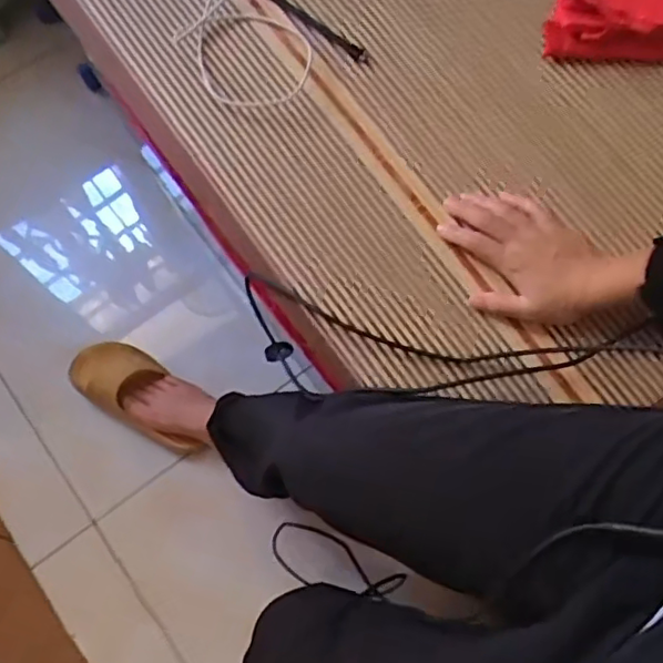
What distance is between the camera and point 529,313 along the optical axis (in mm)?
601

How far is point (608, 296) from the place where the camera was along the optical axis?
564 mm

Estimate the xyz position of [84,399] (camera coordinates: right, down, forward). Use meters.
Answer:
(-0.394, 0.110, 1.076)

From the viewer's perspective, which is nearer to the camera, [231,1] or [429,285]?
[429,285]

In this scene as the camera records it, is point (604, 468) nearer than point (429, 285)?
Yes

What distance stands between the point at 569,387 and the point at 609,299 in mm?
89

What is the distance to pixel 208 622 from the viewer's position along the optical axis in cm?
95.5

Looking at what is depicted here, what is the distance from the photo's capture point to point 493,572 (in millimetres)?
510

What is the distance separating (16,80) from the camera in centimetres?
142.1

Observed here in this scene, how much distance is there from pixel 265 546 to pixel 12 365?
0.523 metres

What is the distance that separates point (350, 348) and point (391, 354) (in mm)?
39

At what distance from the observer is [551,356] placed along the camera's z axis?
0.588 metres

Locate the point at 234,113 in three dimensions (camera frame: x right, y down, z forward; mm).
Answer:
(-99, -223, 695)

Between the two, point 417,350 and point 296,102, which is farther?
point 296,102

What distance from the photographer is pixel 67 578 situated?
101.1 centimetres

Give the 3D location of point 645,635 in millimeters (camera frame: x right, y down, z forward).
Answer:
(214, 208, 430)

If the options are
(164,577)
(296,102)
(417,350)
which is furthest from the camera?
(164,577)

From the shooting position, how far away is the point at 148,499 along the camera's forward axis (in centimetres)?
102.0

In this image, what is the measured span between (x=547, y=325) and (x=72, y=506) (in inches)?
31.09

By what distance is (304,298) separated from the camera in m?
0.646

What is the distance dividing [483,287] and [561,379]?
4.39 inches

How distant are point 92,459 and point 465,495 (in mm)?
726

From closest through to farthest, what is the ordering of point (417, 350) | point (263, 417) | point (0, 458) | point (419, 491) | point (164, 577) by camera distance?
point (419, 491) < point (417, 350) < point (263, 417) < point (164, 577) < point (0, 458)
